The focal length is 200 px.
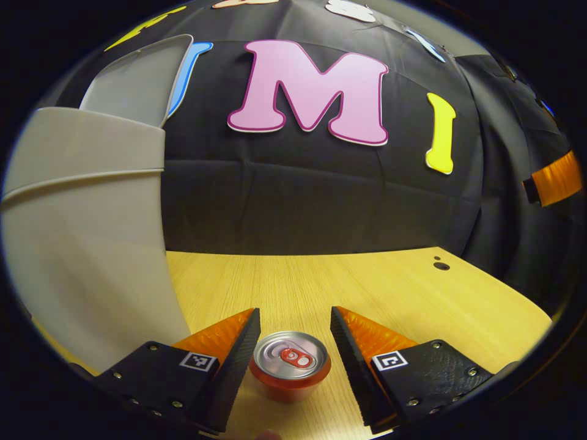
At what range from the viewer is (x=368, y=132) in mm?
377

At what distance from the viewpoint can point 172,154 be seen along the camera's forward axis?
34.0 centimetres

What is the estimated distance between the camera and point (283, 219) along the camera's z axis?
45.5 cm

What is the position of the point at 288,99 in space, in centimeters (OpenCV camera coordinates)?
(-0.9, -28.0, 33.1)

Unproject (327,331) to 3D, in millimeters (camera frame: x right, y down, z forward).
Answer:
(52, 194, 252)

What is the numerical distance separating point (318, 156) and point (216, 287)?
373 millimetres

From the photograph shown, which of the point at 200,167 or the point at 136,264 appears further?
the point at 200,167

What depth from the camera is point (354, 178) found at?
1.404 feet

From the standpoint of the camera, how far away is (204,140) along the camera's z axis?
343 mm

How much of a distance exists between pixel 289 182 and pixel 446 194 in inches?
19.56

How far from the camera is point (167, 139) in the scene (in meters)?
0.322

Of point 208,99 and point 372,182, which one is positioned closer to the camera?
point 208,99

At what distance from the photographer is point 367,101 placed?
345 mm

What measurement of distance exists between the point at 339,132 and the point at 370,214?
0.243 meters

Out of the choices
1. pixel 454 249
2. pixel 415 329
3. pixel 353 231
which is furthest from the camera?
pixel 454 249

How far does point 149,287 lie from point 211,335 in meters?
0.102

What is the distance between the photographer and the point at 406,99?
349 mm

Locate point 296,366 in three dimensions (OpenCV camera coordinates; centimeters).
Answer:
(0.2, 11.0, 9.5)

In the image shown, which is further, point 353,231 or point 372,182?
point 353,231

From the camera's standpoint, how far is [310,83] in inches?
12.54

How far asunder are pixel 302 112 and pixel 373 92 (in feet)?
0.623

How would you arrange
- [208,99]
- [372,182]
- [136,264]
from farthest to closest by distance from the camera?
[372,182]
[208,99]
[136,264]

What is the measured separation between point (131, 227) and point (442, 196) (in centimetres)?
69.9
